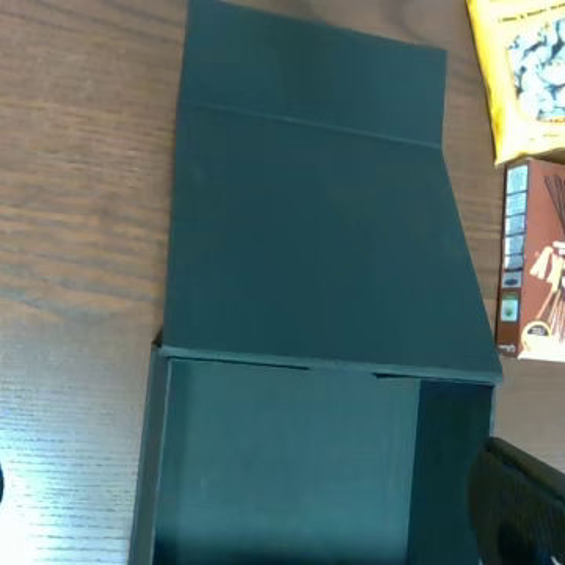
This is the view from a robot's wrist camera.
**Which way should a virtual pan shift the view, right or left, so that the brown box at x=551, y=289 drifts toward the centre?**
right

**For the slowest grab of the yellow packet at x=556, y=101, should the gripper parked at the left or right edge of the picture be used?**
left

